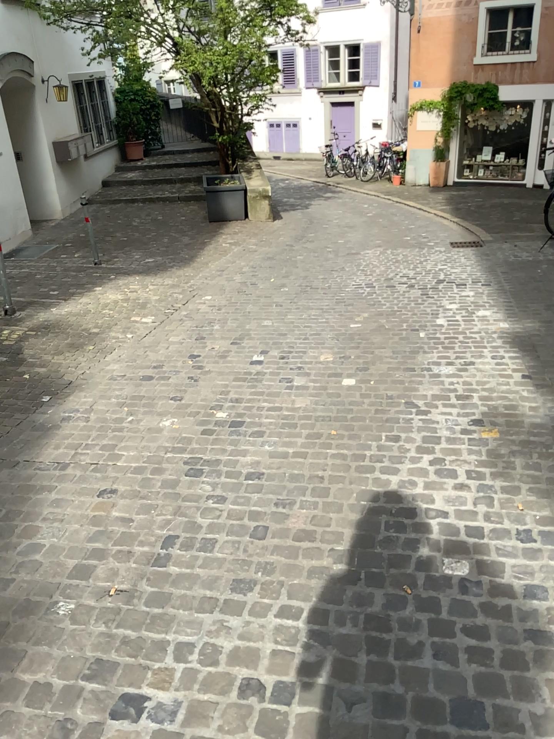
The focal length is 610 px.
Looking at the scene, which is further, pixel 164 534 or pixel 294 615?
pixel 164 534

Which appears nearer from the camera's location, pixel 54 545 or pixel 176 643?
pixel 176 643

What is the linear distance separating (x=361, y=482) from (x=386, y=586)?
0.66 m

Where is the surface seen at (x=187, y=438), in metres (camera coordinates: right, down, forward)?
(-0.47, 0.41, 3.23)

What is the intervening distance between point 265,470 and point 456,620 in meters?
1.16

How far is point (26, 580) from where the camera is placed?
7.44 feet

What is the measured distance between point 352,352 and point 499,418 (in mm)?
1321

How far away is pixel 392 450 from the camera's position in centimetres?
298

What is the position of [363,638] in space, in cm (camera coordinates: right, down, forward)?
(27, 86, 191)

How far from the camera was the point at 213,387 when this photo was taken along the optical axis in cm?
386

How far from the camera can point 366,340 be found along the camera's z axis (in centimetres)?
452

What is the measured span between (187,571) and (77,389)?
1999 mm

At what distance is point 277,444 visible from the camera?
10.2 feet

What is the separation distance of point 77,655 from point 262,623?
23.1 inches

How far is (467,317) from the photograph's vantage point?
16.0ft

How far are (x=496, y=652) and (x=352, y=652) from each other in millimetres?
429

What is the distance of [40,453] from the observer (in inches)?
125

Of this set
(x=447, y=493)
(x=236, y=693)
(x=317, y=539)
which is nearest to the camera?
(x=236, y=693)

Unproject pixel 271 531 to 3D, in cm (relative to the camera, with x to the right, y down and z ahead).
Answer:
(-2, 68, 245)

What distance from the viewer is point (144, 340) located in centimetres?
473

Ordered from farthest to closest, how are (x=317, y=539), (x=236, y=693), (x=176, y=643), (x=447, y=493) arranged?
(x=447, y=493), (x=317, y=539), (x=176, y=643), (x=236, y=693)

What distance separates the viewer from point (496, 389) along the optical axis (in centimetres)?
355

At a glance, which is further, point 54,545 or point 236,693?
point 54,545
